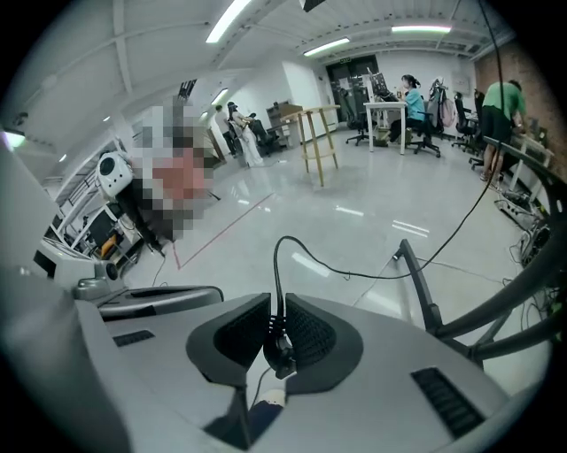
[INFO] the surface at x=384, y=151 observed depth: 1.7 meters.
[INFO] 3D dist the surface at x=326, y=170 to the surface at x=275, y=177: 0.8 meters.
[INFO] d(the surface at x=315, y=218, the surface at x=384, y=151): 2.0 meters.
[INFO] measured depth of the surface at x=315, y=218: 1.0 meters.
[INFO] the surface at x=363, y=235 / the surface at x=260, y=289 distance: 0.7 meters.
